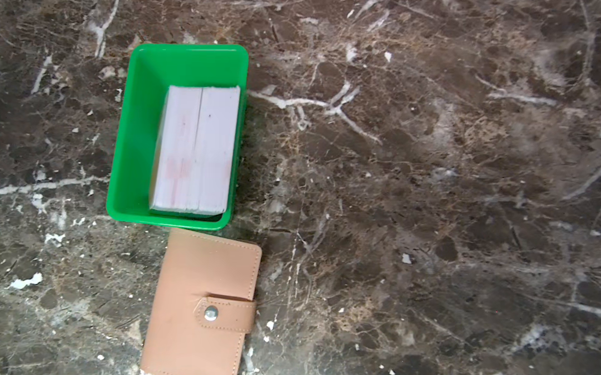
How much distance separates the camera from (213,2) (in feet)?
0.994

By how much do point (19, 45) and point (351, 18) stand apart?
12.91 inches

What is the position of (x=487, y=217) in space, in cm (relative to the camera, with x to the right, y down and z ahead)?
(14.0, 2.3, 24.5)

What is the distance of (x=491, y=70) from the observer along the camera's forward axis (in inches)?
10.74

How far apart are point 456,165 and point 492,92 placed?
6.4 cm

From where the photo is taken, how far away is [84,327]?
0.236 m

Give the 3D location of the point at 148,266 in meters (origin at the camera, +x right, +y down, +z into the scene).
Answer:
(-0.130, 0.063, 0.246)

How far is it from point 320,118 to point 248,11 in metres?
0.120

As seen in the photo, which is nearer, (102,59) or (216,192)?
(216,192)

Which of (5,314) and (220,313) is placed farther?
(5,314)

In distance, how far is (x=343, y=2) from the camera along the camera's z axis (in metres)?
0.295

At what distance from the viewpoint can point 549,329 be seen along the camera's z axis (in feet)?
0.734

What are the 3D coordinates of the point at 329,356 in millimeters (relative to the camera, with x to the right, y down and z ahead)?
(22, 121, 224)

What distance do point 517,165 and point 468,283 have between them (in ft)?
0.306

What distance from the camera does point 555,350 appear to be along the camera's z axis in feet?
0.722

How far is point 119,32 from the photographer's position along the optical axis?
0.302 m

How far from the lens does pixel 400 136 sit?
0.864 ft

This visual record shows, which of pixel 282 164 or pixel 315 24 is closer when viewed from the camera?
pixel 282 164

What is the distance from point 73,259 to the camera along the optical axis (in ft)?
0.821

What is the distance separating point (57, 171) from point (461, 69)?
1.189 feet

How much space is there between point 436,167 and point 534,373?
152mm
